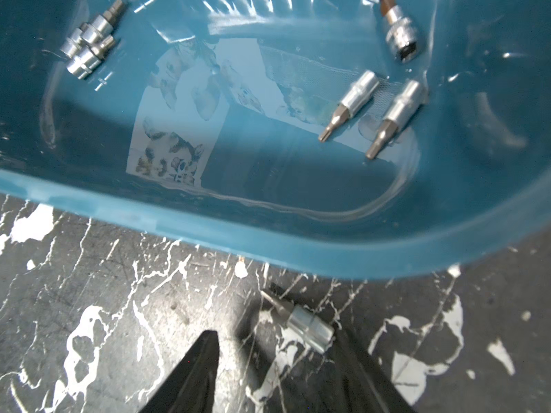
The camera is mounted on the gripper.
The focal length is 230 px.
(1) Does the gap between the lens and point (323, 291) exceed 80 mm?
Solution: yes
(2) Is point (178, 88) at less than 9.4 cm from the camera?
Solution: no
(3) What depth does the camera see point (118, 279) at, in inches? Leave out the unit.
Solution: 5.0
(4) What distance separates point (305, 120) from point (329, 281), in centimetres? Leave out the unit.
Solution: 7.3
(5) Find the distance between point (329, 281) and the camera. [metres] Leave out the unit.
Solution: 0.103
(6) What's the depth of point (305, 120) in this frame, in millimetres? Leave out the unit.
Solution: 114
